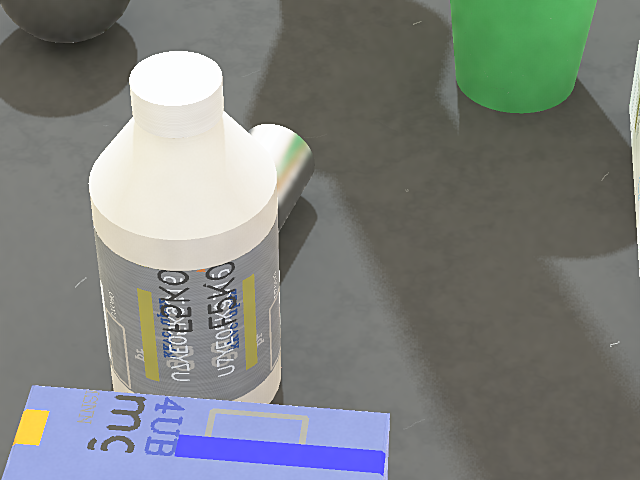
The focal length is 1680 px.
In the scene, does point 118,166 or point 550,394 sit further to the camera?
point 550,394

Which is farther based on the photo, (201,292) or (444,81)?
(444,81)

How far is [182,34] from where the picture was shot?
0.802 m

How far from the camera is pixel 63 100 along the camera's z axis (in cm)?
76.3

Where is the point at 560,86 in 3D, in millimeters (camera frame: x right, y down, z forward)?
(108, -69, 751)

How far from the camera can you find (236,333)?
582 mm

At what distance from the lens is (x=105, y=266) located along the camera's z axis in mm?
574

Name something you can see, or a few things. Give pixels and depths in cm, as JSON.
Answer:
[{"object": "bottle", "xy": [188, 241], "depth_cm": 54.7}]

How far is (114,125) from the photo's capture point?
0.749 metres

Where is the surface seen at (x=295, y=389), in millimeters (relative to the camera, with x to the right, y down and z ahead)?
(-9, 56, 627)

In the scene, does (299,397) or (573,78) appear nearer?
(299,397)

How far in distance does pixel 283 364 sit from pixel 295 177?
3.41 inches

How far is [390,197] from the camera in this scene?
0.711 metres

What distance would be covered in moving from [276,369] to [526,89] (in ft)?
0.659

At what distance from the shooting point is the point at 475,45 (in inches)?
29.00

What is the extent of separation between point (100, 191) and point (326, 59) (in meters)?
0.249

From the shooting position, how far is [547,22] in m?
0.716

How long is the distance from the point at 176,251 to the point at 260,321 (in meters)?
0.053
